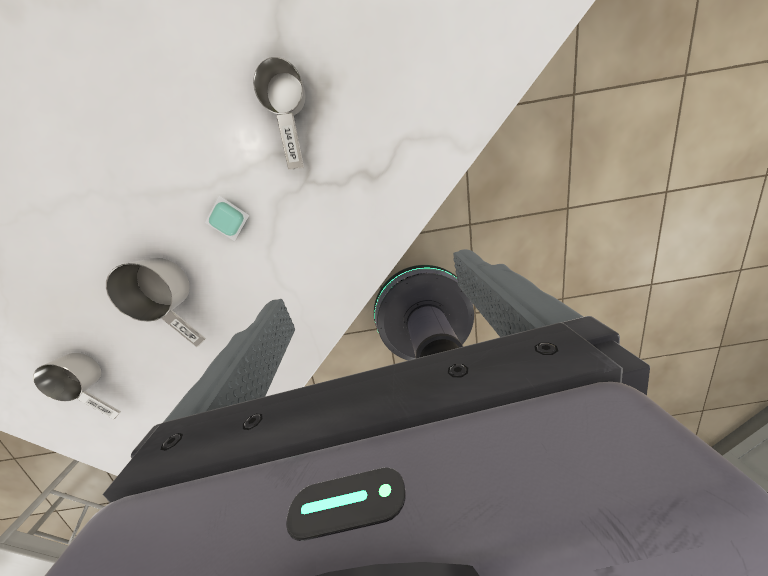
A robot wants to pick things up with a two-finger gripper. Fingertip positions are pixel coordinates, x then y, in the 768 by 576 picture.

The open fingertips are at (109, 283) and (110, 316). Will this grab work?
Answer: No

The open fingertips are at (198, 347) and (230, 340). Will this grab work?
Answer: No

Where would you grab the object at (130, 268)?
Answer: [[166, 294], [166, 326]]

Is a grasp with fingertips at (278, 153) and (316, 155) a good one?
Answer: Yes

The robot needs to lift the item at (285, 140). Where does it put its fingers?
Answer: [[274, 132], [311, 136]]

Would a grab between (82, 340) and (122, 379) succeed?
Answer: No

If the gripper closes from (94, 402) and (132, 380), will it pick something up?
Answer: No

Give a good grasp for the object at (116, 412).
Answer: [[54, 352], [92, 392]]

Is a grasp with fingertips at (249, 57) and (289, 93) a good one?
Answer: Yes

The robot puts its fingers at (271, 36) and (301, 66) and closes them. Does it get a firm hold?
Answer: No

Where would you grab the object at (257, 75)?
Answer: [[255, 64], [283, 88]]

